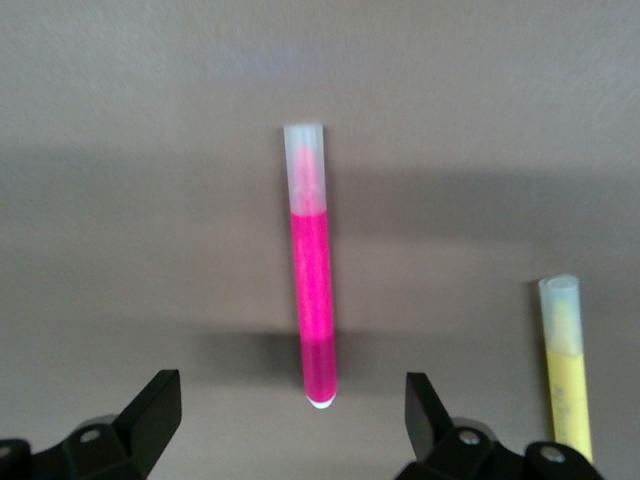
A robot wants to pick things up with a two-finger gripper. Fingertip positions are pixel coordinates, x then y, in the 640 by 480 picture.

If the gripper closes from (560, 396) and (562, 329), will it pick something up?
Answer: No

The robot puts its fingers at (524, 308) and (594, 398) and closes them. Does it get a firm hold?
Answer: No

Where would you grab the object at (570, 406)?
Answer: [[521, 371], [601, 356]]

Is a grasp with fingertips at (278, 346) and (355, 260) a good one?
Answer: No

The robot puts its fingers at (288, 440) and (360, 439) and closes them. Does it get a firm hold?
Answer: No

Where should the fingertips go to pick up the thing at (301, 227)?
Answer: [[258, 287], [370, 300]]

